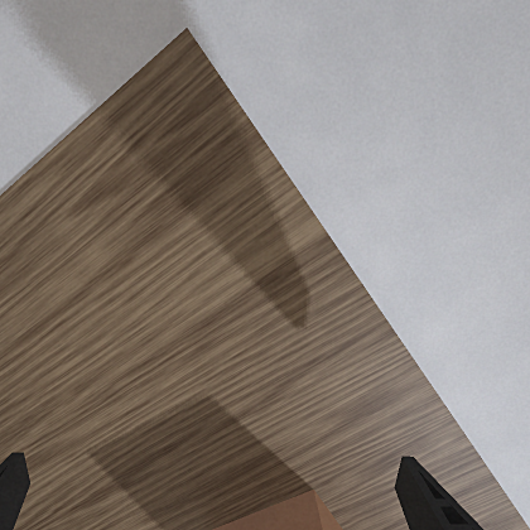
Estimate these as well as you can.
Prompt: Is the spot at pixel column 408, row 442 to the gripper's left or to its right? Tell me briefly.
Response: Right, I think.

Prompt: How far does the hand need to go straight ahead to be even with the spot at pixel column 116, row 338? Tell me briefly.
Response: 1.2 in in the pointing direction.

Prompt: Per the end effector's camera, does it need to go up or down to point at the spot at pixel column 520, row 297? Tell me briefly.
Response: Shift up.

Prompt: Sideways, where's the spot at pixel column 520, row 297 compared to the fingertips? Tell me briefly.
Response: It's 3.4 in to the right.

